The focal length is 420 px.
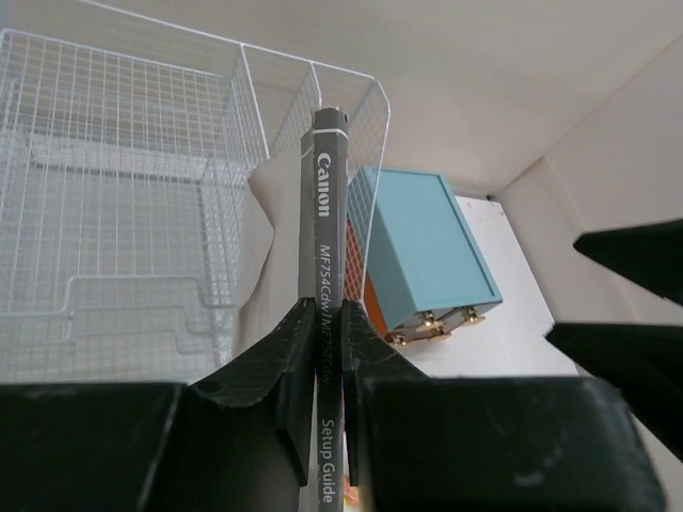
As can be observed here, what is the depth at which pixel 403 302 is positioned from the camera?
1.750 feet

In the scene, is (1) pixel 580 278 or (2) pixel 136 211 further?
(1) pixel 580 278

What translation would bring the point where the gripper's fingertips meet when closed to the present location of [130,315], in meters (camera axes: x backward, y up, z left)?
(-0.357, -0.049, 0.255)

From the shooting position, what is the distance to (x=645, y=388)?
18.1 centimetres

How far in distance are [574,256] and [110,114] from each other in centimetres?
86.6

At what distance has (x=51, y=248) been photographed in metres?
0.51

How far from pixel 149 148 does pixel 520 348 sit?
72.6cm

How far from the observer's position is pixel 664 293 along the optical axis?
248mm

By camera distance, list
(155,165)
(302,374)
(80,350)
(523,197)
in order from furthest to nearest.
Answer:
(523,197) > (155,165) > (80,350) > (302,374)

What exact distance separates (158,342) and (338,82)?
42.2 centimetres

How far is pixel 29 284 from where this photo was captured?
47.5cm

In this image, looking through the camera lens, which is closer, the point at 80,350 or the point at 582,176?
the point at 80,350

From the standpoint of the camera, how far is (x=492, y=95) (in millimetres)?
725

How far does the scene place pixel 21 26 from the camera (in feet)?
1.37

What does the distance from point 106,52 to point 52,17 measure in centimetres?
5.6

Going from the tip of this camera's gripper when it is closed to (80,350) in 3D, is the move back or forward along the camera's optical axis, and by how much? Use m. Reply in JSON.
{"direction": "forward", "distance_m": 0.316}

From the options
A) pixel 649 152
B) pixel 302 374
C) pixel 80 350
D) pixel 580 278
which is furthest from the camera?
pixel 580 278

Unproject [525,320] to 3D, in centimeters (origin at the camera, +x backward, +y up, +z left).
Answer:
(-82.8, -11.7, -36.0)

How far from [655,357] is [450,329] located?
473 mm

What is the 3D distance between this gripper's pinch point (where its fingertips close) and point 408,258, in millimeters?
414

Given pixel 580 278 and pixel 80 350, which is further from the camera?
pixel 580 278

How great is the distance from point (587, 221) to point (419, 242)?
0.46 meters

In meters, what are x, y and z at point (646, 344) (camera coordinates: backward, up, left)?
(-0.173, -0.034, -0.126)

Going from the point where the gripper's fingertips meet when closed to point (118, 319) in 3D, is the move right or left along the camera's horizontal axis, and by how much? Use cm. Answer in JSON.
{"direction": "left", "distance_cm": 26.5}

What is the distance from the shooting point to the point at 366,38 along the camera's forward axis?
1.891 ft

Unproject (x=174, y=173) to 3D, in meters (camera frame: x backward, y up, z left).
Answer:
(-0.632, 0.135, 0.259)

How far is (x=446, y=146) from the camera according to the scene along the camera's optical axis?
0.82 metres
